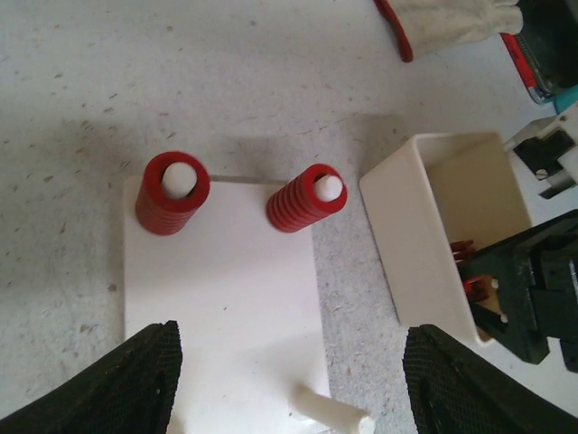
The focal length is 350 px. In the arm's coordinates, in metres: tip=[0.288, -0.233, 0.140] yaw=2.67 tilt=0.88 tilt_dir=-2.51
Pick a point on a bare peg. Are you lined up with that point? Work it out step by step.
Bare peg: pixel (332, 414)
Going straight down, the gripper lands at: (195, 340)
Offset right in the image ≈ 0.062 m
Offset up in the image ≈ -0.037 m
Image right, in the arm's axes = (cos(yaw), sin(yaw)) = (cos(2.67), sin(2.67)) = (-0.891, 0.454)
Image up, in the arm's axes = (-sin(yaw), cos(yaw)) = (-0.454, -0.891)
Move = offset right × image right + offset up × image up = 0.062 × (-0.891, 0.454) + (-0.037) × (-0.454, -0.891) = (-0.038, 0.061) m
Goal = tip + move = (0.288, -0.233) + (-0.038, 0.061) = (0.250, -0.172) m
Length of the move = √((-0.038)² + 0.061²) = 0.072 m
Lined up (within 0.02 m)? 0.072 ≥ 0.02, so no
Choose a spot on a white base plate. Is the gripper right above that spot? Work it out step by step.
White base plate: pixel (221, 298)
Going straight down, the gripper lands at: (195, 340)
Offset right in the image ≈ 0.013 m
Offset up in the image ≈ 0.023 m
Image right, in the arm's axes = (cos(yaw), sin(yaw)) = (cos(2.67), sin(2.67)) = (-0.891, 0.454)
Image up, in the arm's axes = (-sin(yaw), cos(yaw)) = (-0.454, -0.891)
Move = offset right × image right + offset up × image up = 0.013 × (-0.891, 0.454) + 0.023 × (-0.454, -0.891) = (-0.022, -0.015) m
Goal = tip + move = (0.288, -0.233) + (-0.022, -0.015) = (0.266, -0.248) m
Length of the move = √((-0.022)² + (-0.015)²) = 0.027 m
Lined up (within 0.02 m)? 0.027 ≥ 0.02, so no
